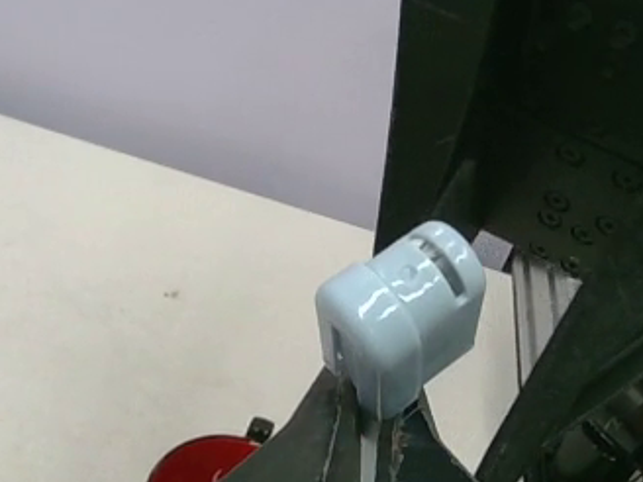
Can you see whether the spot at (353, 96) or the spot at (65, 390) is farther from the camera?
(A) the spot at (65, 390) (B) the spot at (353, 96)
B

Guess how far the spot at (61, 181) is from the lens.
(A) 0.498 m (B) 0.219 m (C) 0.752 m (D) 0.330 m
C

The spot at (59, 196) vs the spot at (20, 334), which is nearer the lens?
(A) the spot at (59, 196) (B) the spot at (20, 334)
B

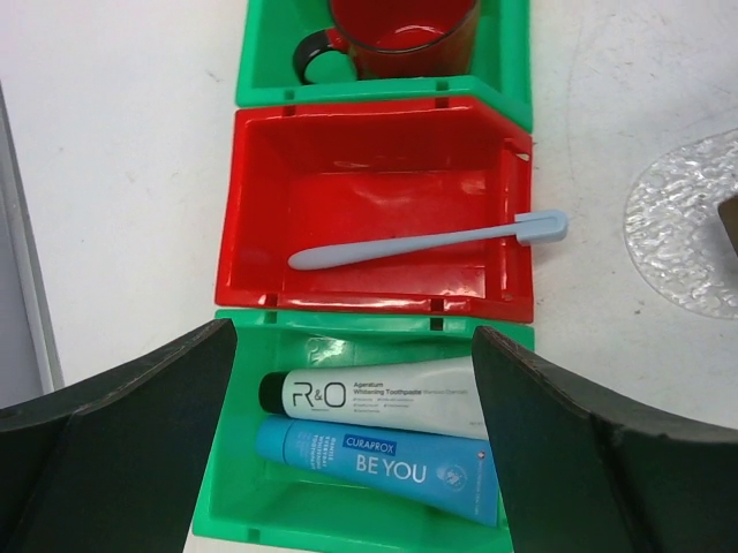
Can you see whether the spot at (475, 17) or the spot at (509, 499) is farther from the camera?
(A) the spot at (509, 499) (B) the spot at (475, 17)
B

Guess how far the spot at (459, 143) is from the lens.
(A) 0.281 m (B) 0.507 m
A

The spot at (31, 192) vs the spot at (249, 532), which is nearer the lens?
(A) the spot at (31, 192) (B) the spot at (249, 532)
B

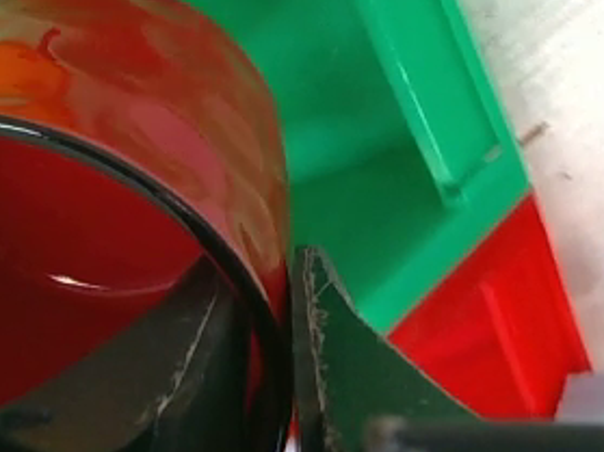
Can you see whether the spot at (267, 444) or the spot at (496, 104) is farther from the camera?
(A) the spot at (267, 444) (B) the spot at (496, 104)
B

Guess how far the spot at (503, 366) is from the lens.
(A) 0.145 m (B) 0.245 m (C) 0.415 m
B

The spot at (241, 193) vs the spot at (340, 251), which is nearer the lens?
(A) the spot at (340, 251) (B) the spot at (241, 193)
B

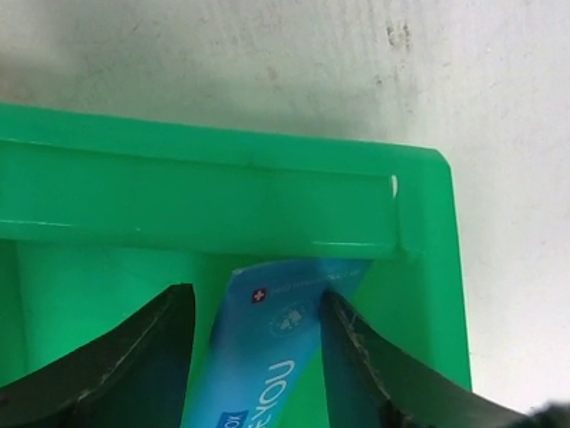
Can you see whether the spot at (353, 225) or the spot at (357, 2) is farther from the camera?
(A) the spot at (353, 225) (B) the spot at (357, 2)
B

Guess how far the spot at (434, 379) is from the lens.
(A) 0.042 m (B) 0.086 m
B

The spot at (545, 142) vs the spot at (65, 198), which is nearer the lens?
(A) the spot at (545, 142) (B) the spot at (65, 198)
B

